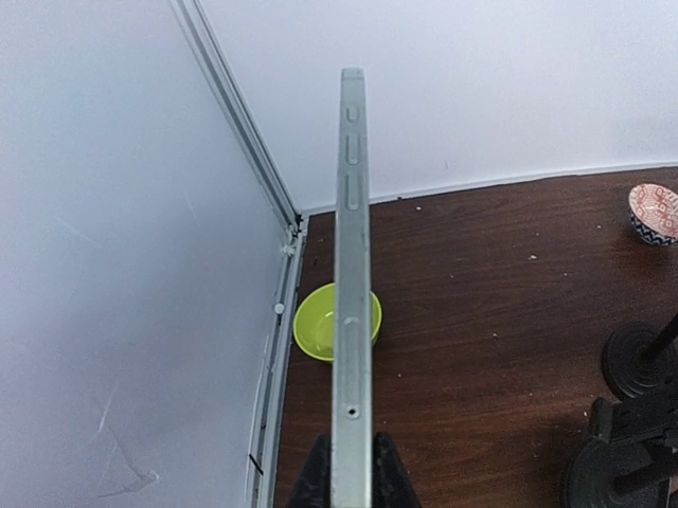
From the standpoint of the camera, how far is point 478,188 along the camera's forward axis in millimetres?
598

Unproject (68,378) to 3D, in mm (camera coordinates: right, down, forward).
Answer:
(-220, 89, 211)

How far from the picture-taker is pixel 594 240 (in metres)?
0.460

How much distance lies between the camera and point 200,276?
16.37 inches

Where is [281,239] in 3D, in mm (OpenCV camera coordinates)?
(-128, -48, 668)

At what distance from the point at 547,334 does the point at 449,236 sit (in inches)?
8.60

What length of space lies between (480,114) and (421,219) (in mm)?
206

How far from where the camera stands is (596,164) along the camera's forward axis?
56.6 cm

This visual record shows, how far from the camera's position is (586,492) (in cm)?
23.4

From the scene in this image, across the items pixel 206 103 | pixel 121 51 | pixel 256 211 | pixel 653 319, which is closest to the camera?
pixel 121 51

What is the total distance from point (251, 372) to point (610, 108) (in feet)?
2.461

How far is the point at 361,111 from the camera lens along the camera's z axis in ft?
0.323

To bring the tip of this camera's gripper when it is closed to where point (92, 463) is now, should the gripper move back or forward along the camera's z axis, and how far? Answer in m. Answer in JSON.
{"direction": "forward", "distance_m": 0.116}

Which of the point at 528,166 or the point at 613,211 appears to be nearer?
the point at 613,211

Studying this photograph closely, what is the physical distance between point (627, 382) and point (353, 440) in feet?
1.367

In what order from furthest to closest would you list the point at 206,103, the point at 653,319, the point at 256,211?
the point at 256,211 → the point at 206,103 → the point at 653,319

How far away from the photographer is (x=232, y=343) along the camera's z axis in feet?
1.509

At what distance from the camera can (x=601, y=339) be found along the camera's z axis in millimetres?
366

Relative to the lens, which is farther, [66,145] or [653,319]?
[653,319]

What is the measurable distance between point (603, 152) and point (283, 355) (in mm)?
680

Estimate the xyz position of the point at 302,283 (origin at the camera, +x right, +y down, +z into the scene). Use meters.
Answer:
(-0.073, 0.029, 0.561)

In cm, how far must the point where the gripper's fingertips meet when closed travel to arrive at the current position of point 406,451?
31.3

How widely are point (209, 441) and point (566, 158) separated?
2.408 ft

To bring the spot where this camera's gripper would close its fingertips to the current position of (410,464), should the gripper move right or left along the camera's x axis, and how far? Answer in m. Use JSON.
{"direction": "right", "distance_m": 0.067}

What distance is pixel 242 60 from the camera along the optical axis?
477mm

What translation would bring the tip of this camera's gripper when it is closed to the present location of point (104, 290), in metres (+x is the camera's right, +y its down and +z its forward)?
(-0.219, -0.030, 0.174)

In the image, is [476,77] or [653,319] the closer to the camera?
[653,319]
